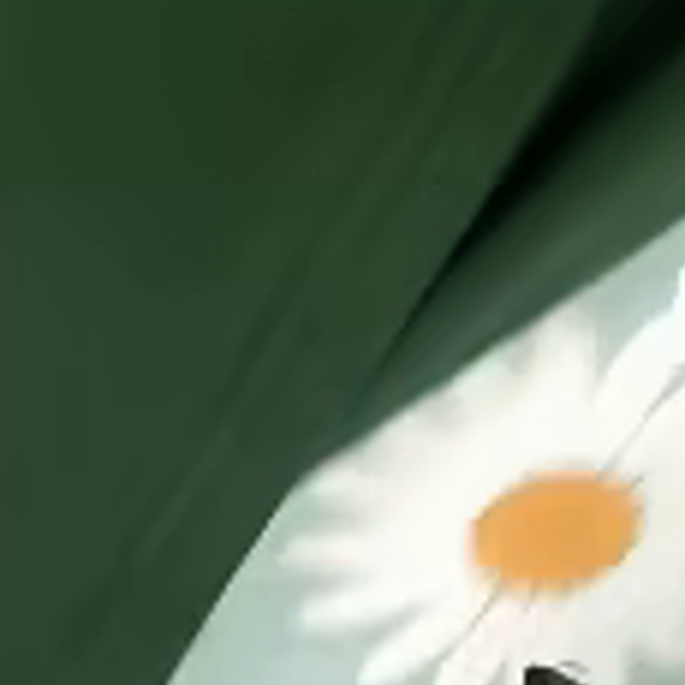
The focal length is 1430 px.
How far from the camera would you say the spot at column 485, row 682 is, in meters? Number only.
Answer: 0.34
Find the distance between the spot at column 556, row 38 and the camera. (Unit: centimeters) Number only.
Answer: 25
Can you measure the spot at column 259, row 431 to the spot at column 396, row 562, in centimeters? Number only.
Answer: 5
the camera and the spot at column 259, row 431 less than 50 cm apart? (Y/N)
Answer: Y
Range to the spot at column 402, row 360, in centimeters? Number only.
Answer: 28
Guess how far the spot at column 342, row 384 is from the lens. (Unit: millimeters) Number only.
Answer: 278
